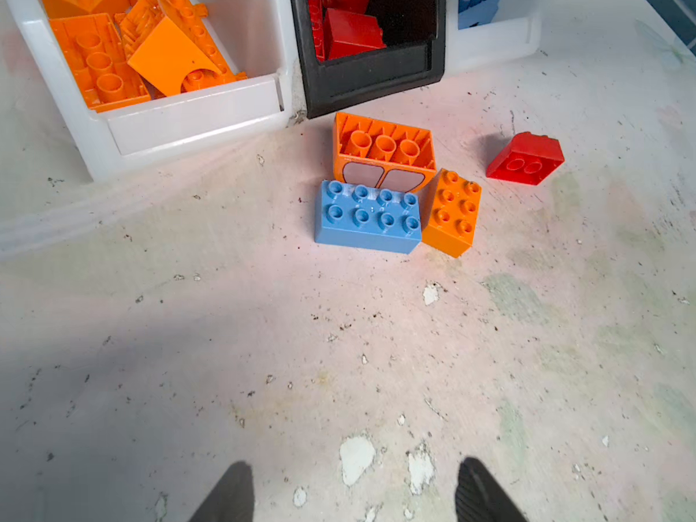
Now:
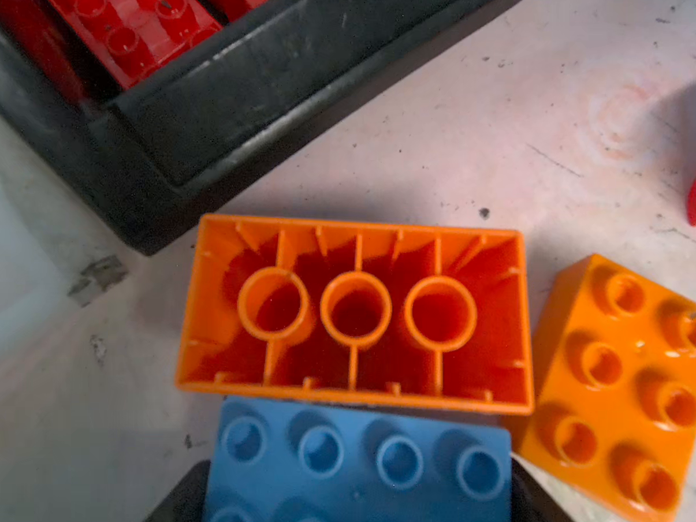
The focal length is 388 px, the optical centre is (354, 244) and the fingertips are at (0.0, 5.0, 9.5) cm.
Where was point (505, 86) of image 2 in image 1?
[427, 114]
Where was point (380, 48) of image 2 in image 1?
[393, 79]
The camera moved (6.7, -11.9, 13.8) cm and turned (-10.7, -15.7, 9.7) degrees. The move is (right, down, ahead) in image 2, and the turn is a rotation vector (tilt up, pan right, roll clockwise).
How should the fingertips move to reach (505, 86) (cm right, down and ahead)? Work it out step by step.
Match in image 1: (427, 114)
Lens distortion: small, but non-square pixels can throw off triangulation
Depth by eye ~ 12.7 cm
Right of the camera ~ 5.0 cm
Down from the camera ~ -4.9 cm
From the fingertips = (right, down, depth) - fingertips = (5.0, -4.9, 12.7) - (0.0, 5.0, 9.5) = (5.0, -9.9, 3.2) cm
If I closed now, would that point be between the fingertips? no
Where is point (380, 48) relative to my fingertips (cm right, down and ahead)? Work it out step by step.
Match in image 1: (393, 79)
Lens distortion: small
Corrected for the turn = (393, 79) rotated by (10.7, 15.7, -9.7) degrees = (476, -44)
Parallax in x = 476 - 380 = 96 px
Pixels from centre = 476 - 354 = 122 px
Depth = (focal length * move right - pixels from centre * move ahead) / parallax = (388 * 6.7 - 122 * 13.8) / 96 = (2599.6 - 1683.6) / 96 = 916 / 96 = 9.5 cm
Right of the camera ~ 0.7 cm
Down from the camera ~ -4.5 cm
From the fingertips = (right, down, depth) - fingertips = (0.7, -4.5, 9.5) - (0.0, 5.0, 9.5) = (0.7, -9.5, 0.0) cm
If I closed now, would that point be between the fingertips? no
